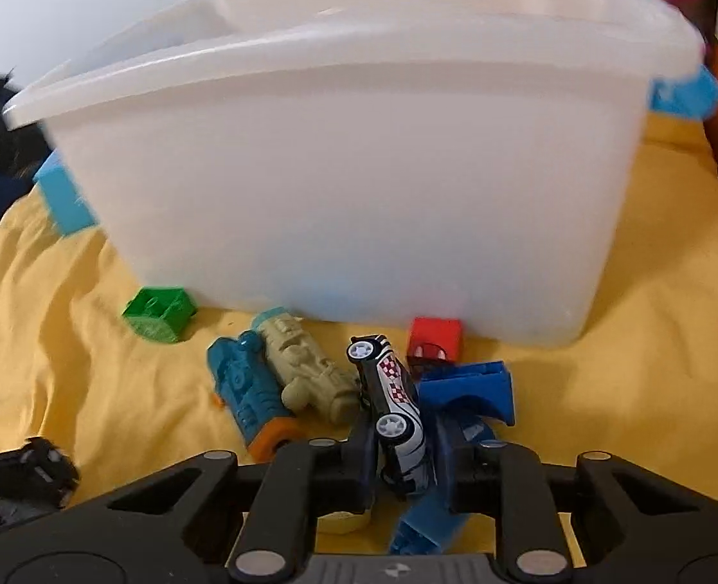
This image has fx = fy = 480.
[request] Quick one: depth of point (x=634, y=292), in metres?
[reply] 0.197 metres.
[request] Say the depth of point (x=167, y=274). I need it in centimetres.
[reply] 24.4 centimetres.
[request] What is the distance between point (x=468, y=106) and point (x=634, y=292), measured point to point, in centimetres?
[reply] 12.9 centimetres.
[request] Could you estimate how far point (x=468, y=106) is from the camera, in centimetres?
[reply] 13.0 centimetres.
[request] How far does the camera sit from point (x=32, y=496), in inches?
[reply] 5.7 inches.
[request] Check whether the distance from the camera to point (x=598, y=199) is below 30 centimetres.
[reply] Yes.
